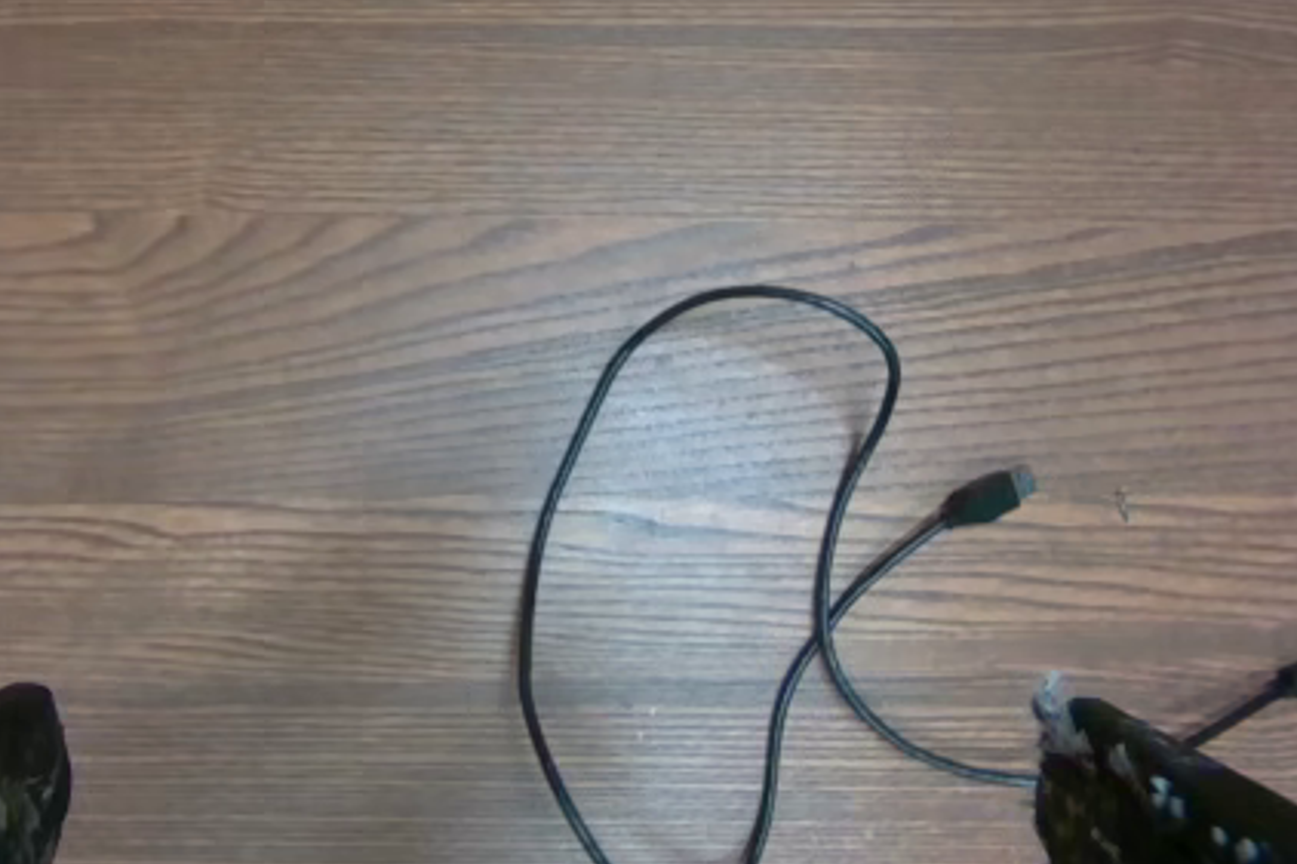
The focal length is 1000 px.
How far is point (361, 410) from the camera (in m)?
0.413
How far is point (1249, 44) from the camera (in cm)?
46.3
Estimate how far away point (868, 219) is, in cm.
43.9
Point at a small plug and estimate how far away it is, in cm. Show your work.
Pixel: (994, 493)
Opposite edges: (943, 521), (1031, 477)
Span in pixels = √((1031 - 943)² + (521 - 477)²) = 98 px
Real span ≈ 4.2 cm
Distance from the camera = focal length · real span / span in pixels = 1000 · 4.2 / 98 = 42.9 cm
